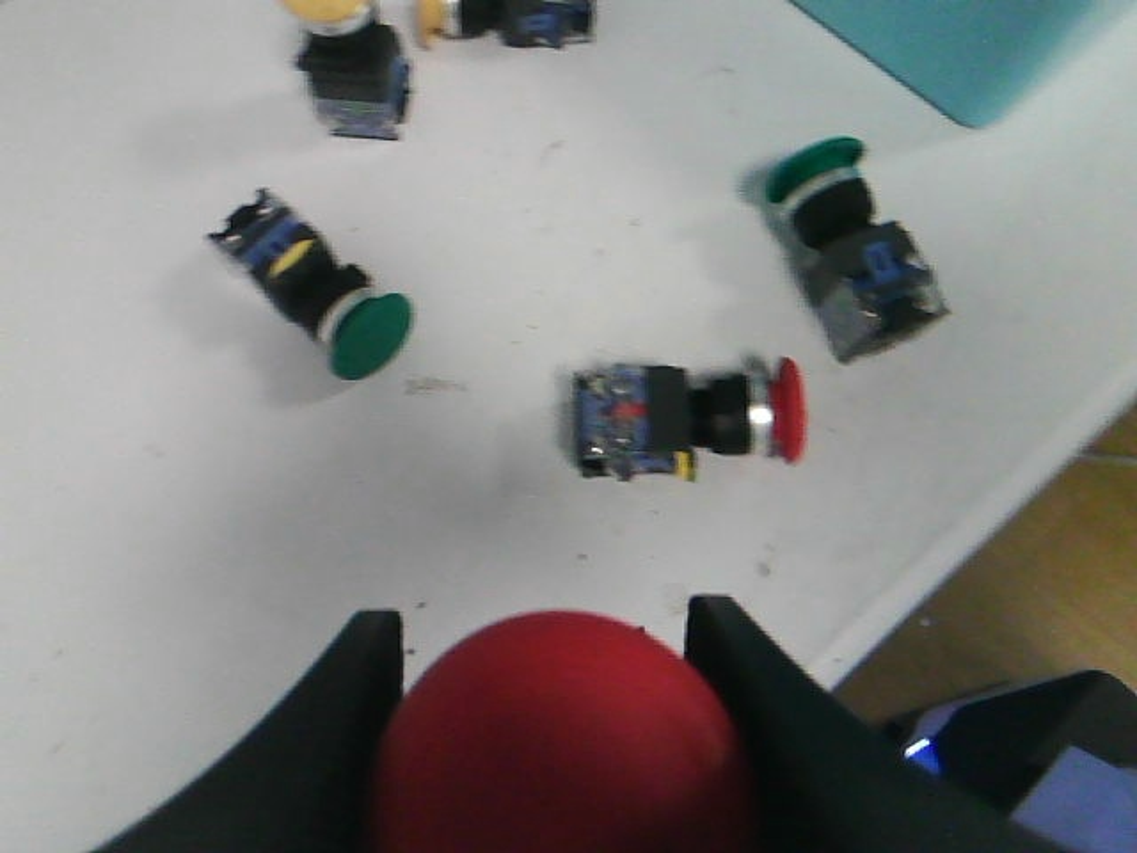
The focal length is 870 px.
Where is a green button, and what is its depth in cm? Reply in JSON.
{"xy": [368, 336], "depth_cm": 31.7}
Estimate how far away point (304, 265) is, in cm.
31.6
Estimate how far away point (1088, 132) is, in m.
0.36
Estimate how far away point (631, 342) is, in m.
0.34
